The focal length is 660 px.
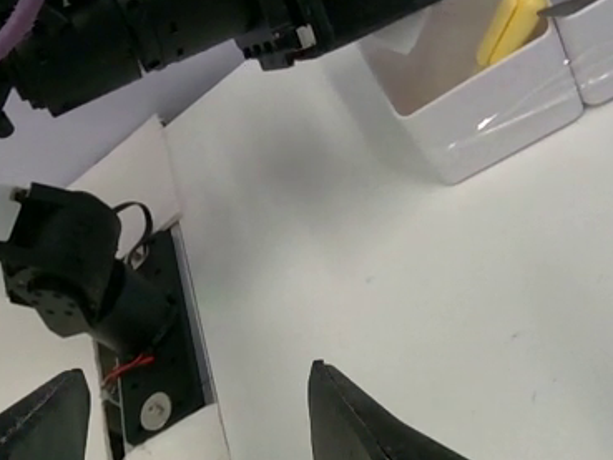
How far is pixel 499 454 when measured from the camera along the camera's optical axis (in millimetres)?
330

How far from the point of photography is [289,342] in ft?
1.46

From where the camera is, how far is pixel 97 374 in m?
0.54

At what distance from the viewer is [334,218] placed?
1.599 feet

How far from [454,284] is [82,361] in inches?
13.41

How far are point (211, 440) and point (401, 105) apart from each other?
0.25 metres

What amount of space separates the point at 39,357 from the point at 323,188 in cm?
32.5

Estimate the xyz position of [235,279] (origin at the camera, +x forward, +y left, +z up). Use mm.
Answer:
(510, 56, -39)

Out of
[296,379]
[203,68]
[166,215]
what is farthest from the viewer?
[203,68]

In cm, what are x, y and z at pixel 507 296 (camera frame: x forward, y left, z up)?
(37.9, -11.0, -3.8)

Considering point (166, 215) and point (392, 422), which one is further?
point (166, 215)

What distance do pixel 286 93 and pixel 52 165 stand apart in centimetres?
30.2

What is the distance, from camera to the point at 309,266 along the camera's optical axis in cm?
47.4

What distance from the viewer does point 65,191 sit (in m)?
0.44

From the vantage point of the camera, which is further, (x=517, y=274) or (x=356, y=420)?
(x=517, y=274)

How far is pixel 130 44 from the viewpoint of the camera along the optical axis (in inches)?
11.30

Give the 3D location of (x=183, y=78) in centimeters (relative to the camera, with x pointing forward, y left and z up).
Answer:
(70.9, 13.2, 16.1)

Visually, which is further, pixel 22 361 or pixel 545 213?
pixel 22 361

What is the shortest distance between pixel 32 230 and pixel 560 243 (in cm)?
32.3

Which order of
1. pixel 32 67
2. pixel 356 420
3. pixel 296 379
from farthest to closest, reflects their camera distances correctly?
pixel 296 379, pixel 32 67, pixel 356 420

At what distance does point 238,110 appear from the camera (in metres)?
0.64

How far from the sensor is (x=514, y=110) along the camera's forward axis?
405 millimetres

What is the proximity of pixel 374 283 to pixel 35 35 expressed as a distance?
25.4 centimetres
